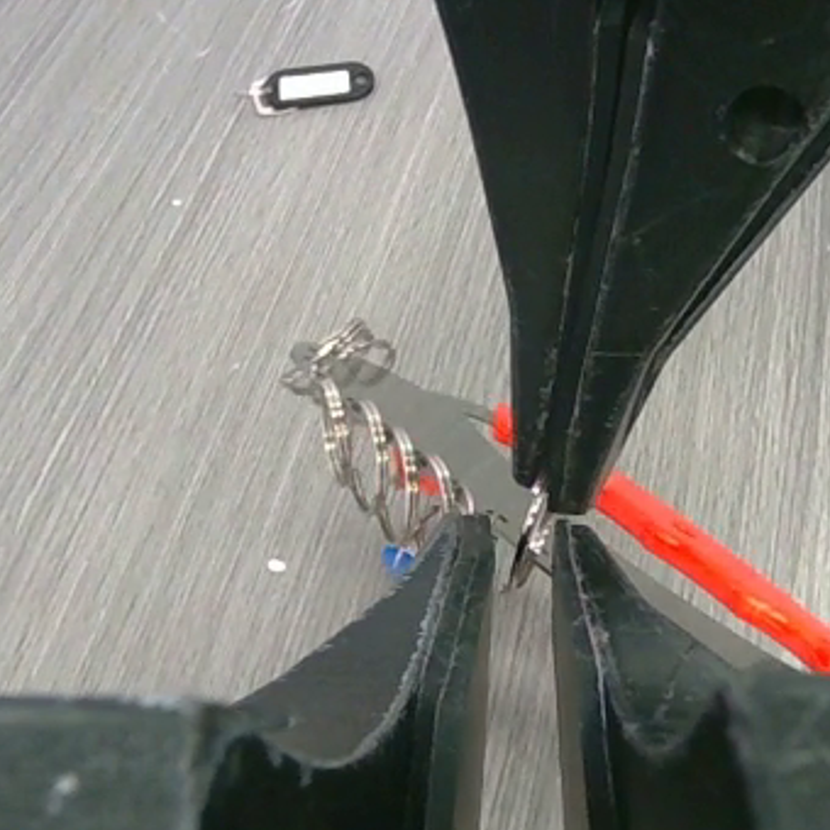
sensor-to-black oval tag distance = 41.6 centimeters
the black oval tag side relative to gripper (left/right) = left
